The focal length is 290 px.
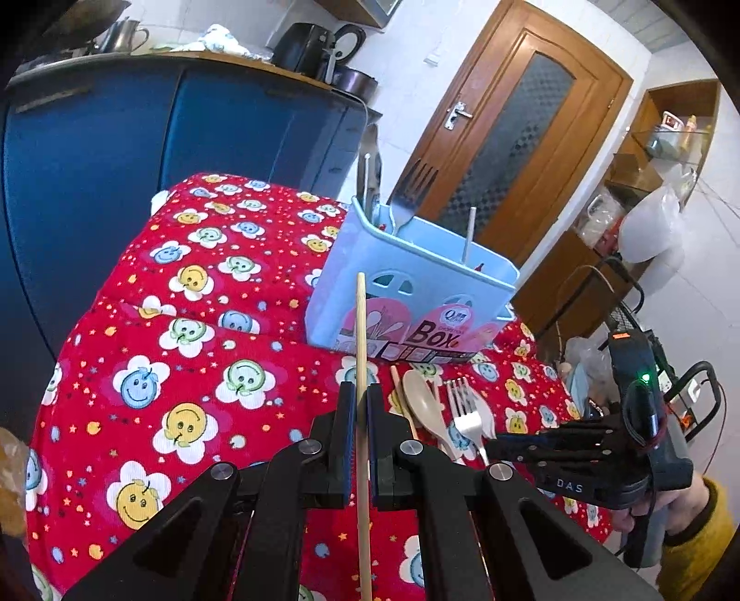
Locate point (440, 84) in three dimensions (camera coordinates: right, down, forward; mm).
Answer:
(407, -1240, 1108)

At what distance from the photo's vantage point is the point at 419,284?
0.20 metres

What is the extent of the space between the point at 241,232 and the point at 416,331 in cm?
21.9

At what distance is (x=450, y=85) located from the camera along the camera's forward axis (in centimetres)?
108.1

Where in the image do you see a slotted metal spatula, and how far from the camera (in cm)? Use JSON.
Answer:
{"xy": [411, 185], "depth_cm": 20.3}

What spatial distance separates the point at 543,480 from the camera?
0.13m

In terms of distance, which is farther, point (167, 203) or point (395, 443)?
point (167, 203)

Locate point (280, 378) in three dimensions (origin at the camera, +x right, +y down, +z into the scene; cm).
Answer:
(-5.8, 4.3, 19.1)

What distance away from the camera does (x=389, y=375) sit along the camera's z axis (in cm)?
23.6

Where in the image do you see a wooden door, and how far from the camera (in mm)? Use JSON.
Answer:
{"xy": [508, 130], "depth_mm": 1118}

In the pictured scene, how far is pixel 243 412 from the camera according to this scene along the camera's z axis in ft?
0.52

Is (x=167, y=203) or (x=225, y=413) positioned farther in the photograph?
(x=167, y=203)

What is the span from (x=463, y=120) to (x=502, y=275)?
136.8cm

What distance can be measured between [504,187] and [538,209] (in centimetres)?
22.8

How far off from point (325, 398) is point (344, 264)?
0.09 meters

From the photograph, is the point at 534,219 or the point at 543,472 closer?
the point at 543,472

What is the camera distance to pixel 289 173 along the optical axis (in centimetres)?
100.1

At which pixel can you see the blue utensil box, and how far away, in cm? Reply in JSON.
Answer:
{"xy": [416, 278], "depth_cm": 19.4}

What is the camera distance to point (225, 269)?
0.795 feet

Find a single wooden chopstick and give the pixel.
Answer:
(360, 370)

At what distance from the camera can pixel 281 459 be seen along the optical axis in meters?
0.07
